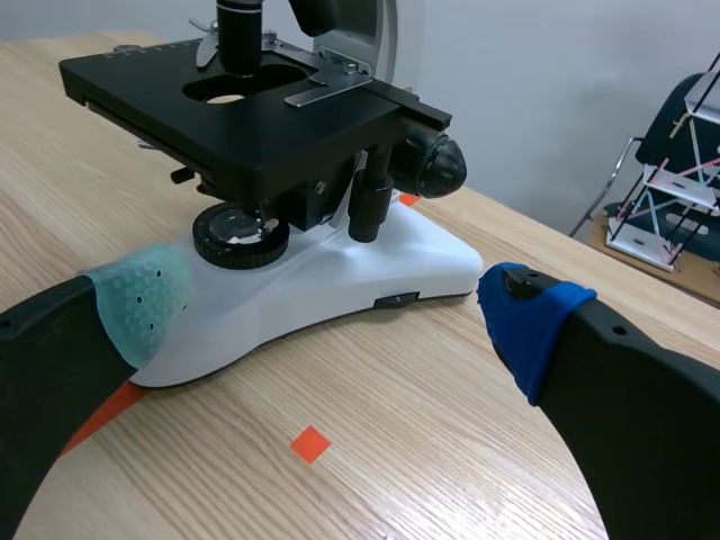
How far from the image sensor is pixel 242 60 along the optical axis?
0.764ft

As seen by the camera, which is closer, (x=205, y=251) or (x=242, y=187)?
(x=242, y=187)

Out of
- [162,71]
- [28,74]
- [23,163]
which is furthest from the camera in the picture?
[28,74]

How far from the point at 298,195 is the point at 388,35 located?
11.9cm

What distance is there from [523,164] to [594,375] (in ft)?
4.607

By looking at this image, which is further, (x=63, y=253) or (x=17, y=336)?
(x=63, y=253)

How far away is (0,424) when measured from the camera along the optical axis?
0.073 metres

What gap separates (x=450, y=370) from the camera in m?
0.347

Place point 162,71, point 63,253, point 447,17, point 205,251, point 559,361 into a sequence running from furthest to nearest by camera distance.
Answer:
point 447,17 → point 63,253 → point 205,251 → point 162,71 → point 559,361

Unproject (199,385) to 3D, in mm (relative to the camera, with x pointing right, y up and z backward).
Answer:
(-115, -81, -301)

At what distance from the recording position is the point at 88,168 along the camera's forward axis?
46.4 cm

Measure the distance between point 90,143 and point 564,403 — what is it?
22.43 inches

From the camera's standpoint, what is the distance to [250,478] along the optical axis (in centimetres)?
26.1

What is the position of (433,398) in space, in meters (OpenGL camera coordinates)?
(0.049, -0.097, -0.325)

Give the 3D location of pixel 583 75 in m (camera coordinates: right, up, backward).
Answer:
(0.588, 0.523, -1.186)

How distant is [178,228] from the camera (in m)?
0.416

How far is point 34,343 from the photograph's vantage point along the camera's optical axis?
7.9cm

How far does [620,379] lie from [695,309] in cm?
48.9

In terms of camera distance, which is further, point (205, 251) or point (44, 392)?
point (205, 251)

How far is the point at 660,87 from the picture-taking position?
1134mm

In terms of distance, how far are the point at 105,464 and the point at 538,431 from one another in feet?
0.936

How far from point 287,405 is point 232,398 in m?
0.037

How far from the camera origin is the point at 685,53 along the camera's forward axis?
3.541 feet
